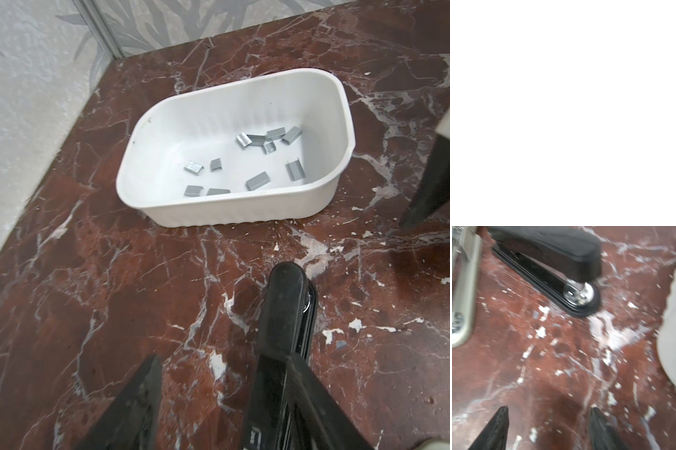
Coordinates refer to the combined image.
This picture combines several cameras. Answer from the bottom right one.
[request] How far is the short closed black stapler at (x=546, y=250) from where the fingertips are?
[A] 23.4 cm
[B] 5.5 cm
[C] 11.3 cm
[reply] C
